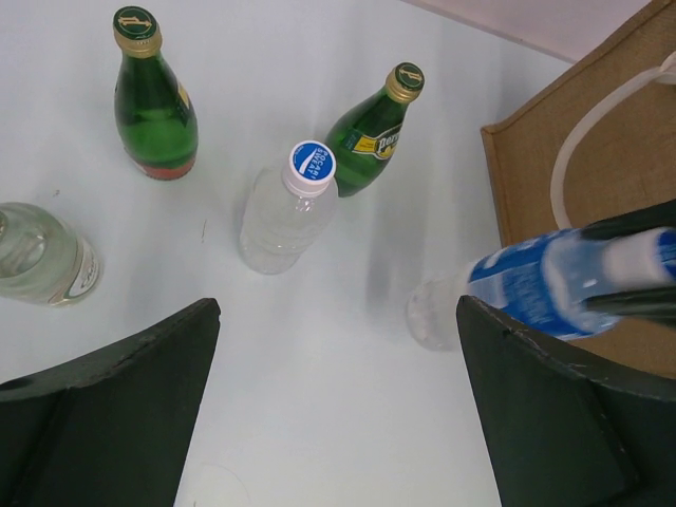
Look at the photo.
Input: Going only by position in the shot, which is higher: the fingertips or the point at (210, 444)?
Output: The fingertips.
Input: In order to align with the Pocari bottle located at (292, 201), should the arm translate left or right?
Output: Left.
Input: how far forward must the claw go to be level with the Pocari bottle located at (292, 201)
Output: 0.117 m.
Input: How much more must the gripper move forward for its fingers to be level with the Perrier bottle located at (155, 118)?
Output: 0.209 m.
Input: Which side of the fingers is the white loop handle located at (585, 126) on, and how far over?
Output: Right by 0.238 m.
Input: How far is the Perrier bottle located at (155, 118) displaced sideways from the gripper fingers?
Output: Left by 0.144 m.
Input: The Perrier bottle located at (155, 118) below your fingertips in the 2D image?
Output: No.
